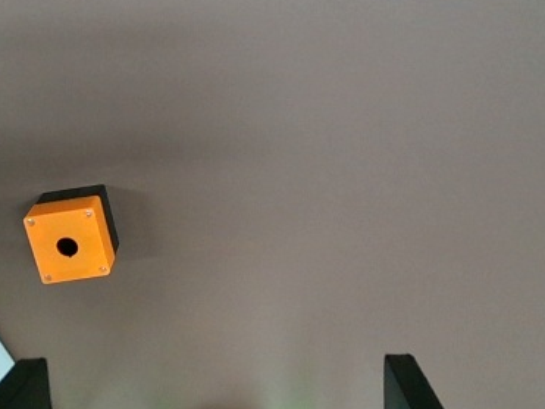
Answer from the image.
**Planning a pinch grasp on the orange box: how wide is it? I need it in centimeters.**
8.6 centimetres

